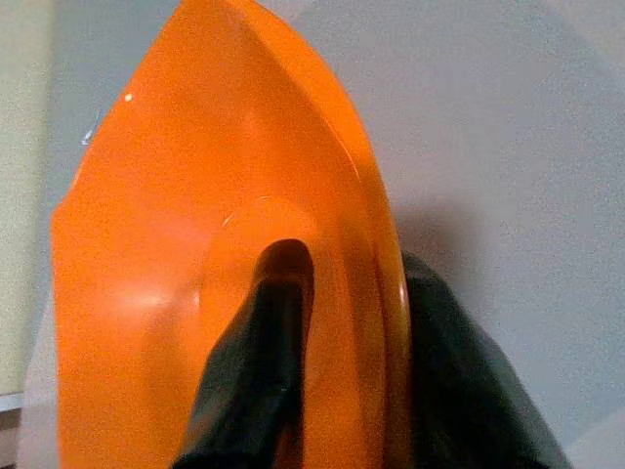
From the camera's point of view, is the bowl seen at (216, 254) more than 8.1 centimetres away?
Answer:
Yes.
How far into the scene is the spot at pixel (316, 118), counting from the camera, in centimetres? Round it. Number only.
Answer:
7
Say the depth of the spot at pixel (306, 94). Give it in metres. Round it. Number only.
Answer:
0.07
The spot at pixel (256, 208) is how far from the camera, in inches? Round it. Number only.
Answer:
6
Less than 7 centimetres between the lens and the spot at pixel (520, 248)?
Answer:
No.
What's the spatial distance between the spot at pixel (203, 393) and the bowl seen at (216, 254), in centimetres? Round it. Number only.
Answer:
12
